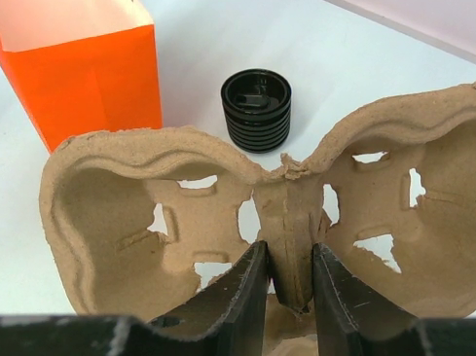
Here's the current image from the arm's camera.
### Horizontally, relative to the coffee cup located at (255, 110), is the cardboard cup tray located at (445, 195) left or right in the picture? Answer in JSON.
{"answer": "right"}

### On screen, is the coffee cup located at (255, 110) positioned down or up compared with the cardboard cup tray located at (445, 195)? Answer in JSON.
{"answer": "up"}

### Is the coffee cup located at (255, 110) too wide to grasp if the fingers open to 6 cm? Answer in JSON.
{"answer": true}

